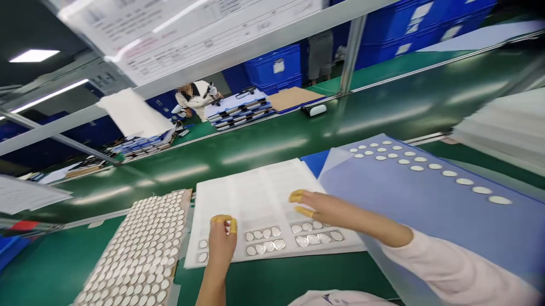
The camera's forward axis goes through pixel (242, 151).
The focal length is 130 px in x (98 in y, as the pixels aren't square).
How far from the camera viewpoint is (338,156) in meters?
0.515

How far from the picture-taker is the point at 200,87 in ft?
3.994

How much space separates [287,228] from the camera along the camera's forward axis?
15.56 inches

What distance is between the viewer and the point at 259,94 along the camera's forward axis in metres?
1.017

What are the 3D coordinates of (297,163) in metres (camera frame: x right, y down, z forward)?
(0.231, 0.065, 0.557)

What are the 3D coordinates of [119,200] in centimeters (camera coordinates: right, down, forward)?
(-112.1, 58.6, 121.8)

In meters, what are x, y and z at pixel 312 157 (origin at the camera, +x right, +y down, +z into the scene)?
(0.317, 0.030, 0.601)

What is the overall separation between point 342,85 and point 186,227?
1381 millimetres

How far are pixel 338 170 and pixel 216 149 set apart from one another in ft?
3.827

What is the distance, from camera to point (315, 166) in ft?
1.770

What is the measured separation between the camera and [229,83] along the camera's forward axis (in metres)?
3.676

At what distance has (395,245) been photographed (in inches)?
8.00

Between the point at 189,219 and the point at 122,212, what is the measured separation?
476 millimetres

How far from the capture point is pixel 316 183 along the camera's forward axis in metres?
0.465

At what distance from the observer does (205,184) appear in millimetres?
612

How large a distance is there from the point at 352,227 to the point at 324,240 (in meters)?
0.188
